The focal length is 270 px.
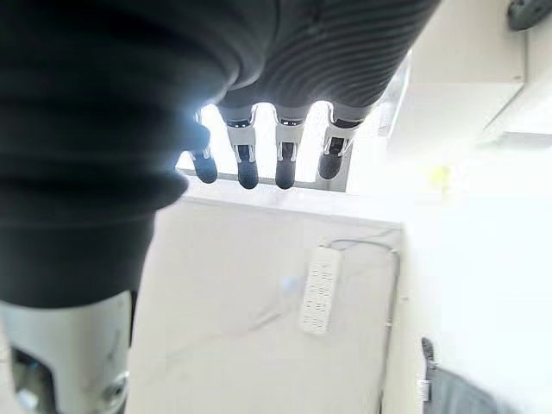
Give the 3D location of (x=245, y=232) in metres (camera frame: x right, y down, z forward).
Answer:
(-0.047, 0.029, 0.789)

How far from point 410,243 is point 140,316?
78.5cm

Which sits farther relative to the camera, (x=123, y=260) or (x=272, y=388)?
(x=272, y=388)

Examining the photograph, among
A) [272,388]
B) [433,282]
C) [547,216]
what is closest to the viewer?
[547,216]

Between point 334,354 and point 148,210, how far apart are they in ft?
2.440

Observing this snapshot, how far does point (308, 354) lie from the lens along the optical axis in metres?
0.708

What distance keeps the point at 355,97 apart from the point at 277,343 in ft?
2.428

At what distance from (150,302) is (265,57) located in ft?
2.944

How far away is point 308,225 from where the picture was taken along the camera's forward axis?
2.440 ft

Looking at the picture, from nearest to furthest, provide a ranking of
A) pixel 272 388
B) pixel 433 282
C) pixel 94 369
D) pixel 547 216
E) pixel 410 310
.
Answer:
1. pixel 94 369
2. pixel 547 216
3. pixel 433 282
4. pixel 410 310
5. pixel 272 388

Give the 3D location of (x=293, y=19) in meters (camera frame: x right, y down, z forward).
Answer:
(0.007, -0.045, 0.060)

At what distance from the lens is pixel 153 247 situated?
34.02 inches

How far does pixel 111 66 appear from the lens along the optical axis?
0.143ft

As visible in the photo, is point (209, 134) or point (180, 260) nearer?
point (209, 134)

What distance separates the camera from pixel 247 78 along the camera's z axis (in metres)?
0.068

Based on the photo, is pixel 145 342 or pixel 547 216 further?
pixel 145 342

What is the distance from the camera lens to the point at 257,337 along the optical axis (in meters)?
0.748

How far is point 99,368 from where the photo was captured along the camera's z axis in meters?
0.062

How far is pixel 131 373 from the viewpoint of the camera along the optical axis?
2.751ft

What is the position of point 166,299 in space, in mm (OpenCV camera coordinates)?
(-290, 234, 833)

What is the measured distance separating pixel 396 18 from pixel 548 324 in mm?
239

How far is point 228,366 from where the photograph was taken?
76.1cm

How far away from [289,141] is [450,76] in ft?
1.259
